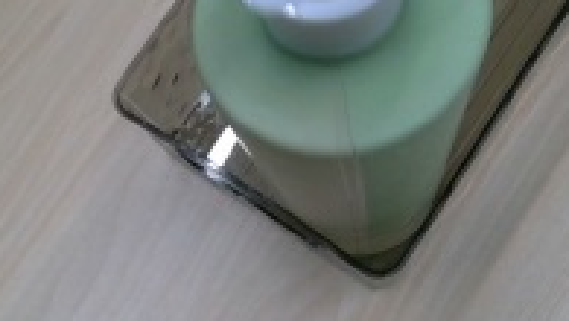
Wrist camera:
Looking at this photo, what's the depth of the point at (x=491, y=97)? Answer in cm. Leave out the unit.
35
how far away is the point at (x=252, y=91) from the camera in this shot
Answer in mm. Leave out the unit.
176
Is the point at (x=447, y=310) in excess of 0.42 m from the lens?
no
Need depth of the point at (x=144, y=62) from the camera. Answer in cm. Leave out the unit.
30
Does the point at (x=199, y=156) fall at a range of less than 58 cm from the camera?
yes
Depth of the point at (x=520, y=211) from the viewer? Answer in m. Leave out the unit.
0.33
